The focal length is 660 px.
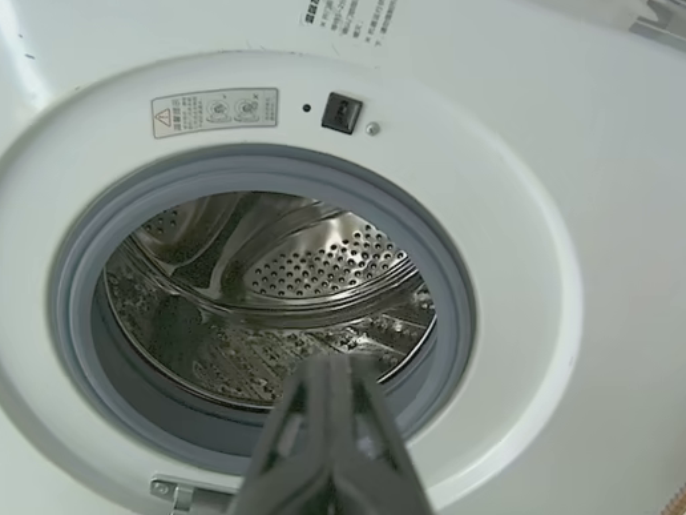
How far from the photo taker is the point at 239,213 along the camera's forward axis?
898 mm

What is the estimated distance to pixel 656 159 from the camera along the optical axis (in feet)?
1.431

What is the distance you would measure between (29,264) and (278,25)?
26.1cm

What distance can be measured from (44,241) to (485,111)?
0.320 metres

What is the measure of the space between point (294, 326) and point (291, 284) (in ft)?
0.225

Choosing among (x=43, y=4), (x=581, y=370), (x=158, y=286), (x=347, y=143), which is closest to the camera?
(x=43, y=4)

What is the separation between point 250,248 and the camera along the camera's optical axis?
0.932 metres

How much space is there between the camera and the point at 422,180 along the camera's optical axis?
1.513 feet

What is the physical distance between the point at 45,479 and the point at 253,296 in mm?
433

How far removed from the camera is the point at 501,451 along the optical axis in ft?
1.960

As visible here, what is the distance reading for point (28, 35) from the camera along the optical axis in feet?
1.266

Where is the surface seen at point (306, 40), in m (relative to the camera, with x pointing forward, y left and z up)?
(0.391, 0.022, 0.122)

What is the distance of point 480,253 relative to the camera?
1.618ft

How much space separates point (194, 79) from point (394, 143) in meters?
0.132

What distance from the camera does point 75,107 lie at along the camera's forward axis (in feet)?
1.382

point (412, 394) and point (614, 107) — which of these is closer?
point (614, 107)

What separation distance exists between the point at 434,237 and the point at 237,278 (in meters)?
0.522

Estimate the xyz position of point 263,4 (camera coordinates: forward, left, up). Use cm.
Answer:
(38.0, 4.5, 13.9)

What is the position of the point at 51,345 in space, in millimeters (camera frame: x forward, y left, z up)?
(533, 243, -72)

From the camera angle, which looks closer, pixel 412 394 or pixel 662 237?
pixel 662 237

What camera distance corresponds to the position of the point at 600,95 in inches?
16.28

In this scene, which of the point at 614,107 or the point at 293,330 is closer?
the point at 614,107

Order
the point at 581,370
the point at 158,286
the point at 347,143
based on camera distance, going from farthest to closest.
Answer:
1. the point at 158,286
2. the point at 581,370
3. the point at 347,143
